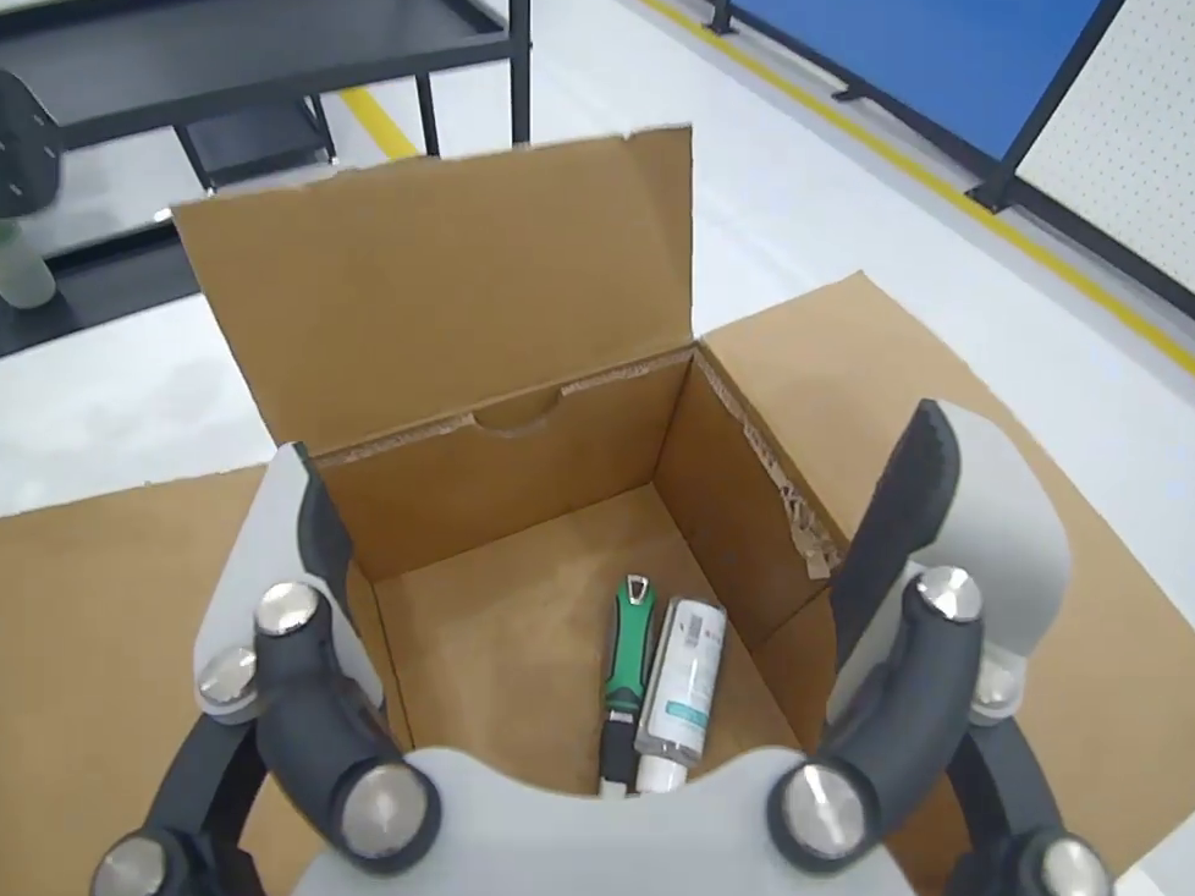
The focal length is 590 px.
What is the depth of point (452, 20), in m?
0.733
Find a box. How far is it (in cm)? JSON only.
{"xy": [500, 394], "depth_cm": 31.0}
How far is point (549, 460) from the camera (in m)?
0.370
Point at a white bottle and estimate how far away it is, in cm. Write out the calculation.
Location: (675, 720)
Edge pixels: (648, 692), (712, 705)
Apparent size = √((712 - 648)² + (705 - 692)²) = 65 px
Actual size ≈ 3.8 cm
Depth = focal length × actual size / apparent size = 590 × 3.8 / 65 = 34.5 cm
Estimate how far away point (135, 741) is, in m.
0.199
